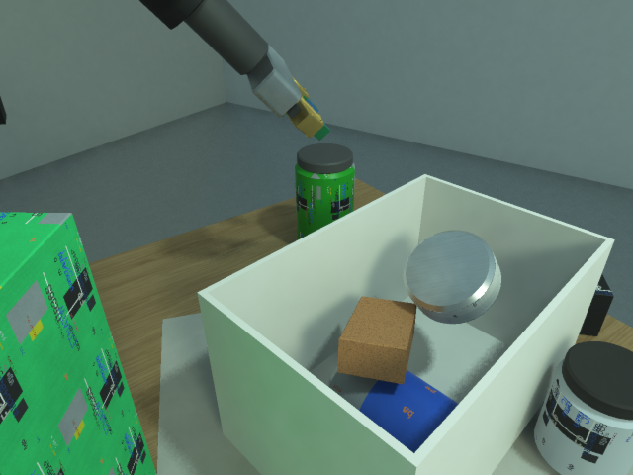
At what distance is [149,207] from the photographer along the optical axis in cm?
279.7

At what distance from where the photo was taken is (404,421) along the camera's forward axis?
1.239 feet

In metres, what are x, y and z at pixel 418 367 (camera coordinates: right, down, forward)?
(0.111, 0.141, 0.512)

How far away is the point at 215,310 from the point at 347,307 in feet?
0.657

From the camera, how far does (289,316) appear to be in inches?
17.53

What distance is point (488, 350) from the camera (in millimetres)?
532

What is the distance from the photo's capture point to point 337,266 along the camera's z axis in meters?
0.472

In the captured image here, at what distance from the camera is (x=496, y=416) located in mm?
332

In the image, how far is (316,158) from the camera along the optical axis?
63.4 centimetres

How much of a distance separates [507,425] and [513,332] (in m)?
0.167

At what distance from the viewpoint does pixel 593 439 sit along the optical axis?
36.8cm

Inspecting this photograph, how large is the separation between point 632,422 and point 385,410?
18.5 cm

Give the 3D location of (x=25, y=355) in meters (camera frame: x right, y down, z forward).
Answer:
(-0.126, 0.051, 0.207)

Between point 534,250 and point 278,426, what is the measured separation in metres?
0.301

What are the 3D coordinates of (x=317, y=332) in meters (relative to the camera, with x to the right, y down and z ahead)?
(0.001, 0.098, 0.491)

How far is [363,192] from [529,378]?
0.549 metres

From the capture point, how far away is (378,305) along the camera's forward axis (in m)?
0.454
